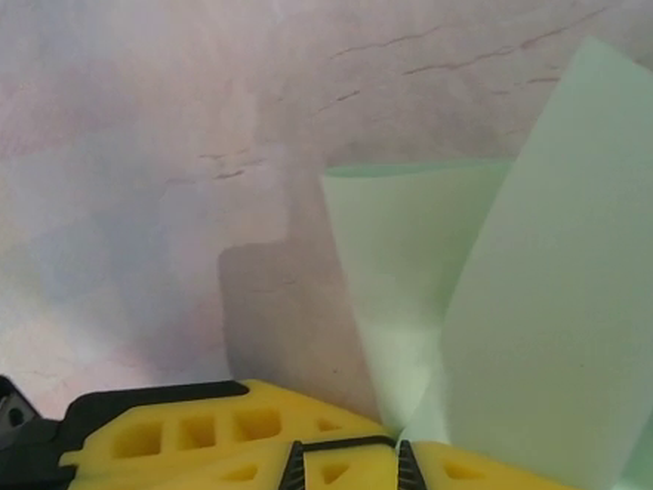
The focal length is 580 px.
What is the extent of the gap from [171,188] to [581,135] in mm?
95

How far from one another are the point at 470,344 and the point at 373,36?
0.171ft

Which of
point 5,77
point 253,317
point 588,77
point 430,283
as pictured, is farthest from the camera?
point 5,77

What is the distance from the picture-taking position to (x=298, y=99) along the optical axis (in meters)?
0.102

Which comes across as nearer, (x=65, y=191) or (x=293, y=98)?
(x=293, y=98)

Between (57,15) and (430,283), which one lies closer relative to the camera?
(430,283)

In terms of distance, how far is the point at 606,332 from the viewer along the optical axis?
0.081 meters

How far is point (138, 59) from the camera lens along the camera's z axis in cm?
12.6

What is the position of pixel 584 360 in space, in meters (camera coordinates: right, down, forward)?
(0.038, 0.017, 0.084)

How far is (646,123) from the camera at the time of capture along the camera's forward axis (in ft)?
0.225

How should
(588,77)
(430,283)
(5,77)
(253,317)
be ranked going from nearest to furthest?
(588,77), (430,283), (253,317), (5,77)

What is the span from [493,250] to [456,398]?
0.031m

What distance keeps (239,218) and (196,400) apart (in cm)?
4.1

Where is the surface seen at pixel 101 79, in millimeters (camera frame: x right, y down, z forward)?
(-53, -39, 138)

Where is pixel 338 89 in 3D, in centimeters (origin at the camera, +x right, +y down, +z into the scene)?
(0.2, -2.6, 9.6)

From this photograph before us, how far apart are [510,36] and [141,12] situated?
78 millimetres

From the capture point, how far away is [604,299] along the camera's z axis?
0.259 ft

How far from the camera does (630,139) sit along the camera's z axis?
0.231 feet

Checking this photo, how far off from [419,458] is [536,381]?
2.5 cm

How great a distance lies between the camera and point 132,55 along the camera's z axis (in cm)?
12.7

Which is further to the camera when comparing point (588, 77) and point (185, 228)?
point (185, 228)

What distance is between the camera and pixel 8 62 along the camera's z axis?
0.163 metres

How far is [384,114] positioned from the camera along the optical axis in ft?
0.303
